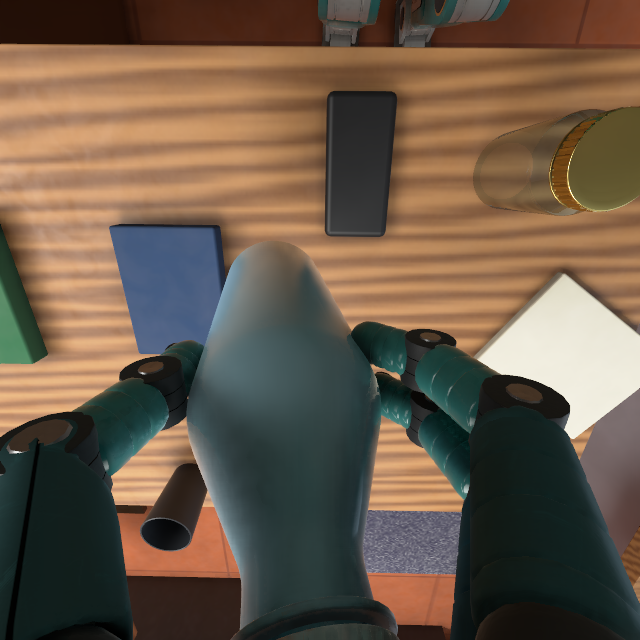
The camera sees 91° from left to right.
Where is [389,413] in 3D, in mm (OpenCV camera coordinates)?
(26, 35, 117)

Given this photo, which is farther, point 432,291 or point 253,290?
point 432,291

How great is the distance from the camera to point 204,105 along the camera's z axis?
0.979 ft

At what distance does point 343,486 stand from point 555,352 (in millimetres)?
418

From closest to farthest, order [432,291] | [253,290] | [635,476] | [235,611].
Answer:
[253,290]
[432,291]
[635,476]
[235,611]

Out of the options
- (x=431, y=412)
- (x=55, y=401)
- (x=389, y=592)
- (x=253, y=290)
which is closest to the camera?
(x=431, y=412)

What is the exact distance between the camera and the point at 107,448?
0.254 feet

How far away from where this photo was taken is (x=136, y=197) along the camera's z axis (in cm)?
33.1

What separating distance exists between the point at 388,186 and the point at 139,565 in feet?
7.828

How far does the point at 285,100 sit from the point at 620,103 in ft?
1.027

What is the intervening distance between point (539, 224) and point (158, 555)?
2295mm

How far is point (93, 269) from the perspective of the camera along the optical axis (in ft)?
1.187

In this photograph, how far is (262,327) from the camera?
99 mm

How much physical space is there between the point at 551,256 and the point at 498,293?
65 millimetres

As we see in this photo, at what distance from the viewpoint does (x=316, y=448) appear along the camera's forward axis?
7.4 centimetres

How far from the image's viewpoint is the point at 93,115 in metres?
0.303

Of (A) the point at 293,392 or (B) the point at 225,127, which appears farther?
(B) the point at 225,127

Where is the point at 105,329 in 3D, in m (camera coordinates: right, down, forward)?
(-0.267, 0.012, 0.391)

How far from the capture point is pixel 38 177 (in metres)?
0.325

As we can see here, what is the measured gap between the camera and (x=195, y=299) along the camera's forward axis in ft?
1.151

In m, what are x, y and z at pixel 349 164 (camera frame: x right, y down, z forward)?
(0.029, -0.150, 0.304)

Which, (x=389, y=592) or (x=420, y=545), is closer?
(x=420, y=545)

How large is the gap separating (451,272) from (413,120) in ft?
0.525
